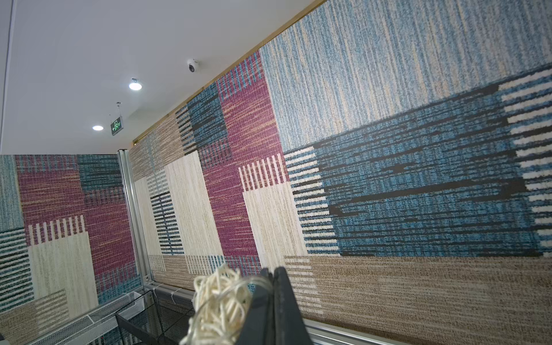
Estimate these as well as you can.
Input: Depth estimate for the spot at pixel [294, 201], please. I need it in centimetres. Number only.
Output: 42.5
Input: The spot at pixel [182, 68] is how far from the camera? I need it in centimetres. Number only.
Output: 45.9
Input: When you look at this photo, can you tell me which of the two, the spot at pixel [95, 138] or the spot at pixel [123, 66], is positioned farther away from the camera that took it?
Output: spot at pixel [95, 138]
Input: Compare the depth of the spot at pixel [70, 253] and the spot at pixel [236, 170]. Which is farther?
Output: spot at pixel [70, 253]
